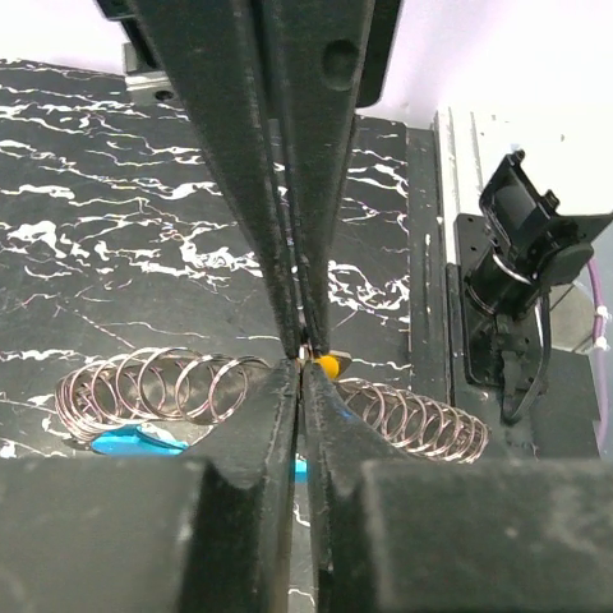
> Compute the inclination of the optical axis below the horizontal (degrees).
55°
